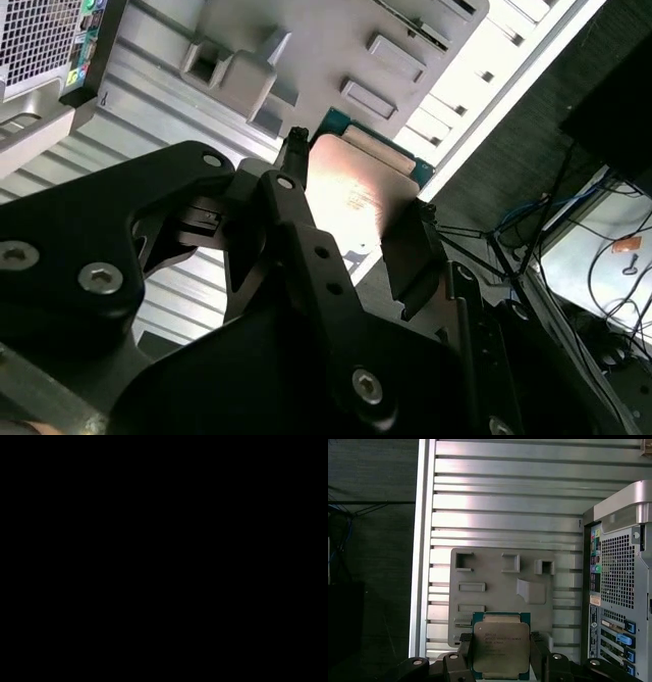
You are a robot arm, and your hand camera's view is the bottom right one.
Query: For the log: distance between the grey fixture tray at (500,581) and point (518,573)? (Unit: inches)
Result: 1.6 inches
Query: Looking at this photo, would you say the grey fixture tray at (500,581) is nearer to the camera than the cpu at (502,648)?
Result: no
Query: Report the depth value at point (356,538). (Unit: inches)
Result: 50.6 inches
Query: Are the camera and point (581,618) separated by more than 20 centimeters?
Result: yes
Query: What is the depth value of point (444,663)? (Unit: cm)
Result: 10.5 centimeters
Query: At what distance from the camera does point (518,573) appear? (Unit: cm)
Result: 42.3 centimeters
